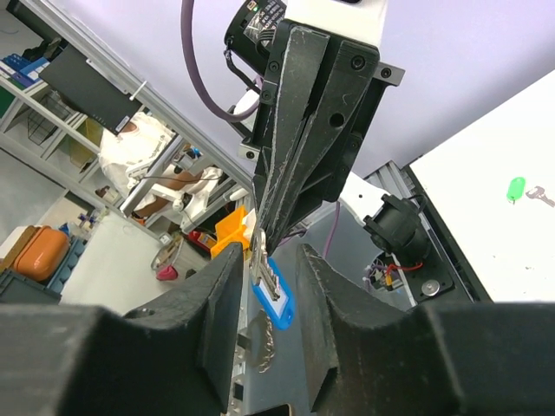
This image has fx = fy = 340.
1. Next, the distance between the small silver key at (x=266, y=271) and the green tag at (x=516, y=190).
58.8 cm
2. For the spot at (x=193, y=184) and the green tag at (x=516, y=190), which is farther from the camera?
The spot at (x=193, y=184)
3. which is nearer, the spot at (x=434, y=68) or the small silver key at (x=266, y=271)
The small silver key at (x=266, y=271)
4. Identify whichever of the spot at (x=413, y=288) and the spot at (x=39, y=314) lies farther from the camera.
The spot at (x=413, y=288)
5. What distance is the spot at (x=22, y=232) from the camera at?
213.8 cm
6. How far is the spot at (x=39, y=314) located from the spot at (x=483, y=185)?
72.4 cm
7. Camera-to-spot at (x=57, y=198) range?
276.4 cm
